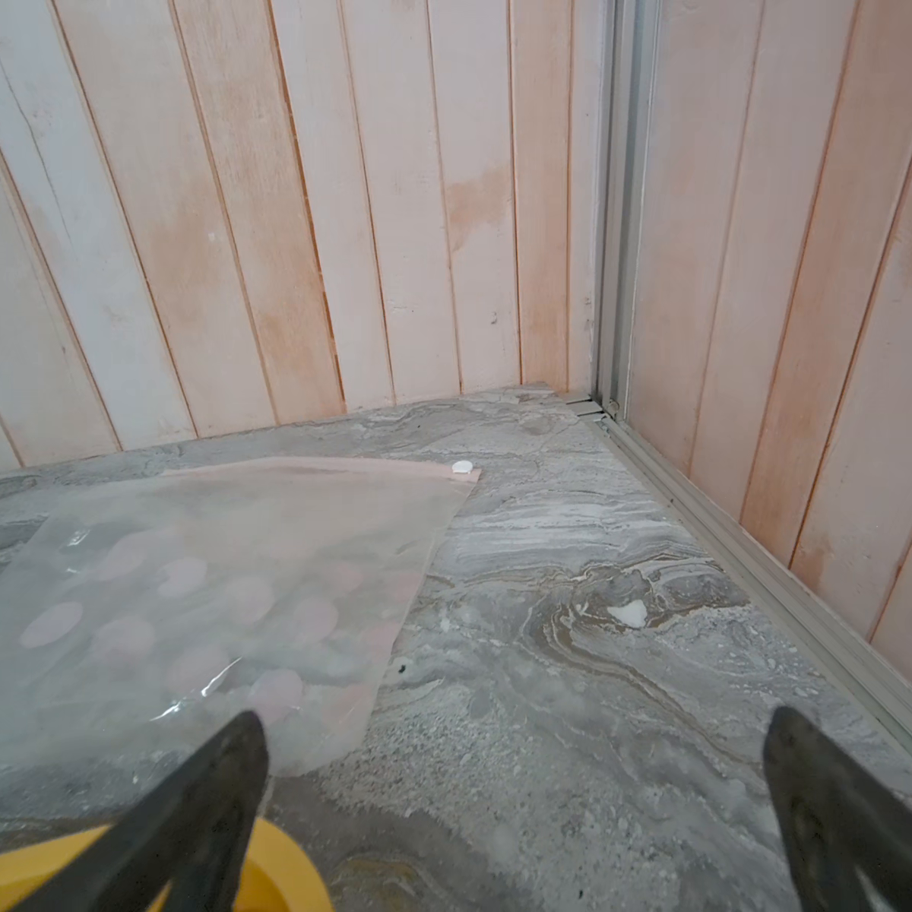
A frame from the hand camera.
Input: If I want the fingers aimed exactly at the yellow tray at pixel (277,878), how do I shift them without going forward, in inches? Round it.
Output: Left by 2 inches; down by 2 inches.
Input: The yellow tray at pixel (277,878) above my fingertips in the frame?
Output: No.
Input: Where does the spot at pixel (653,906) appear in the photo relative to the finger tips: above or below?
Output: Below.
